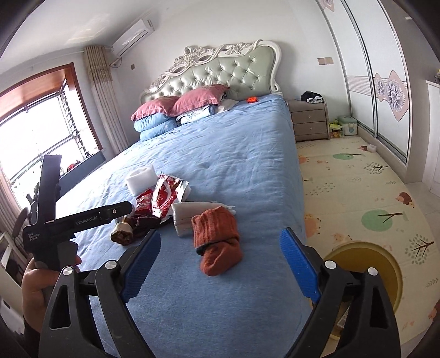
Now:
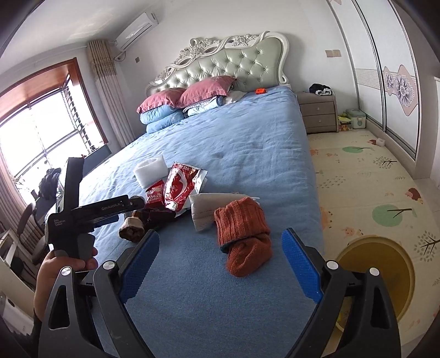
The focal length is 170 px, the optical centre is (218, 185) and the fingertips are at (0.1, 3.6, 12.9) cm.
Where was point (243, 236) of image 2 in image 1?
[213, 240]
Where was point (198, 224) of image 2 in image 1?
[179, 229]
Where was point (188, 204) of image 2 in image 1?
[171, 212]
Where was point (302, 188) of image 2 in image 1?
[278, 197]
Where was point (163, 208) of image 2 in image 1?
[150, 215]
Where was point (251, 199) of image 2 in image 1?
[225, 208]
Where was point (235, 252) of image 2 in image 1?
[207, 254]
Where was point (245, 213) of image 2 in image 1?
[217, 220]
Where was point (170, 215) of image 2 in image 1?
[155, 221]
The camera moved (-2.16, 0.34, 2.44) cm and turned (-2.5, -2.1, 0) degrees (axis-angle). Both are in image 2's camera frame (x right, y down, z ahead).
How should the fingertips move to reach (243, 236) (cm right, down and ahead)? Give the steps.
Match in image 1: (213, 240)
Lens distortion: small
Without the rotation = (213, 240) rotated by (2.5, 2.1, 0) degrees = (219, 232)
Shift in x = 219 − 243 = -24 px
Pixels from centre = 219 − 218 = 1 px
Depth = (focal length × move right − pixels from centre × move ahead) / shift = (170 × (-2.16) − 1 × 2.44) / (-24) = (-367.2 − 2.44) / (-24) = -369.64 / (-24) = 15.4 cm
Right of the camera ≈ 2.3 cm
Down from the camera ≈ 4.8 cm
Offset = (right, down, depth) − fingertips = (2.3, 4.8, 15.4) − (0.1, 3.6, 12.9) = (2.2, 1.2, 2.5) cm
If I closed now, would that point be between the fingertips? no
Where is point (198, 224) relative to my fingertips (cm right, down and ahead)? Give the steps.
Match in image 1: (179, 229)
Lens distortion: too large to triangulate
Depth ≈ 21.5 cm
Right of the camera ≈ -2.7 cm
Down from the camera ≈ 5.1 cm
Offset = (right, down, depth) − fingertips = (-2.7, 5.1, 21.5) − (0.1, 3.6, 12.9) = (-2.8, 1.5, 8.6) cm
If I closed now, would that point be between the fingertips? no
